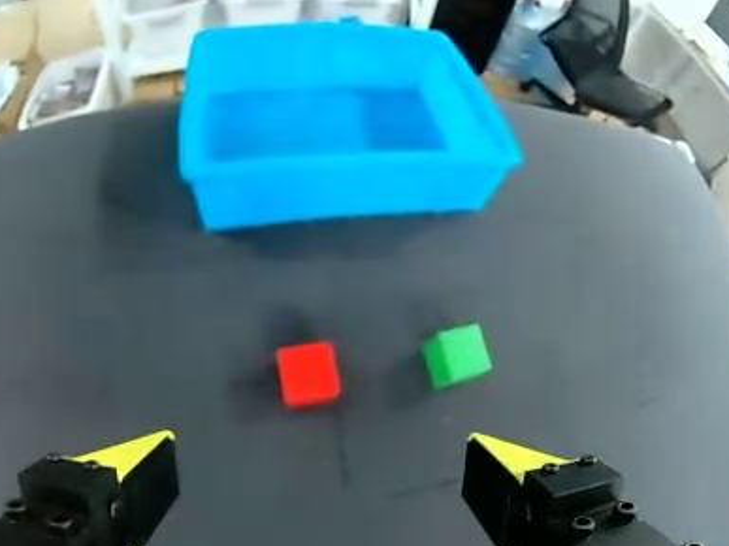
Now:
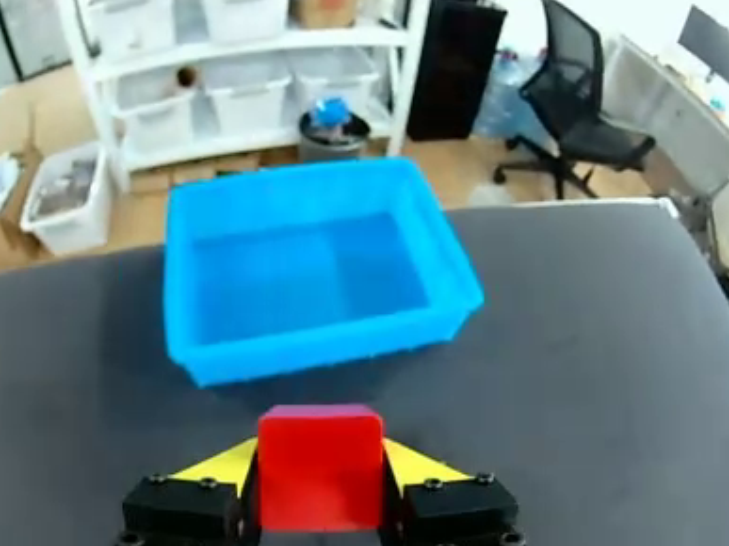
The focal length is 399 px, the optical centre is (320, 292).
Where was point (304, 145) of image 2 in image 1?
hidden
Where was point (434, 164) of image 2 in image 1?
hidden
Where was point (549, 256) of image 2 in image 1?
[572, 158]
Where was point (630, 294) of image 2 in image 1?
[648, 213]
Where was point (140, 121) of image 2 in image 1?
[149, 26]
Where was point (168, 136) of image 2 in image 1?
[176, 42]
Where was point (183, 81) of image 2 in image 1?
out of view
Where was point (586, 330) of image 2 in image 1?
[608, 232]
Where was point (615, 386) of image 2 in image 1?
[635, 293]
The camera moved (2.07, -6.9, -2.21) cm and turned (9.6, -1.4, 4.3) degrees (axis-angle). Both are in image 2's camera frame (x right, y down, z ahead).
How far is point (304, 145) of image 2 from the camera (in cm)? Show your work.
In image 1: hidden, so can't triangulate
Depth by eye ≈ 126.7 cm
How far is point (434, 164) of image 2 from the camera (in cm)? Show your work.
In image 1: hidden, so can't triangulate
Depth by eye ≈ 160.6 cm
